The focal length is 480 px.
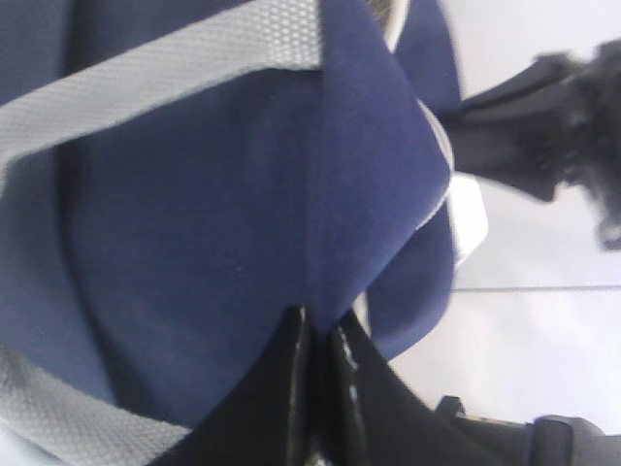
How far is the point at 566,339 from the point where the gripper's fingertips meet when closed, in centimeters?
88.4

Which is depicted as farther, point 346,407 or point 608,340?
point 608,340

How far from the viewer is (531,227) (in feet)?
2.686

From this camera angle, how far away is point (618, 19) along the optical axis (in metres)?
0.678

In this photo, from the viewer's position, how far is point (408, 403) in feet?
0.251

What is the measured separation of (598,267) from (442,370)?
352 millimetres

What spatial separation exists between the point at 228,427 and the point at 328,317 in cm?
4.2

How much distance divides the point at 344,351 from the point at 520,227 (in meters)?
0.813

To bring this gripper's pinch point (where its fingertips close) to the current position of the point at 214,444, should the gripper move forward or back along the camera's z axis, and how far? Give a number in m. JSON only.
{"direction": "back", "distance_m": 0.056}

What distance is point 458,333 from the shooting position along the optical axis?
0.927m

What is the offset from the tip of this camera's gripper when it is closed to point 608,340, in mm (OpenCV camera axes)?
(510, 180, 706)

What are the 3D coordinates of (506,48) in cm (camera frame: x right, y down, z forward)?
(30.3, -26.2, 74.7)

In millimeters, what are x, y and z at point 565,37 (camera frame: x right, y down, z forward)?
(376, -265, 711)

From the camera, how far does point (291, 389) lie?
0.263ft

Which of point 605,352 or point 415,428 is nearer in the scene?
point 415,428

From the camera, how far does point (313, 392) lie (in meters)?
0.097

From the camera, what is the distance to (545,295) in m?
0.847

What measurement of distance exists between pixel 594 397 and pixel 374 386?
38.21 inches

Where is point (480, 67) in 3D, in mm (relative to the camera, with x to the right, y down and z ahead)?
(273, -240, 772)

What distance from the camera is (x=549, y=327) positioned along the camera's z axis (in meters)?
0.862

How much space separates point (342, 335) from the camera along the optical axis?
99mm

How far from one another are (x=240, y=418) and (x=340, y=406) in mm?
18

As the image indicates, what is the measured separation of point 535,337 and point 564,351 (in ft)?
0.174

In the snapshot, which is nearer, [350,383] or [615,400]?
[350,383]
